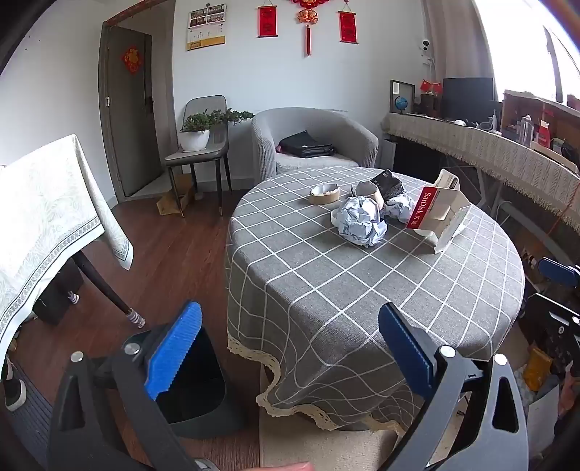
farther target (the black packet at pixel (390, 183), the potted plant at pixel (198, 132)): potted plant
the grey armchair at pixel (315, 145) camera distance (centimetres): 132.9
the crumpled paper ball at pixel (361, 223) camera depth (centimetres): 22.5
the grey checked cloth at pixel (363, 290)-point (345, 247) closer to camera: grey checked cloth at pixel (363, 290)
true distance the crumpled paper ball at pixel (361, 223) to the potted plant at pixel (198, 132) (centimetres): 139.0
less depth (point (240, 215) vs point (347, 84)): point (240, 215)
extra depth of the dark bin at pixel (203, 380) over the flat tape roll at pixel (323, 194) (centimetres): 21.2
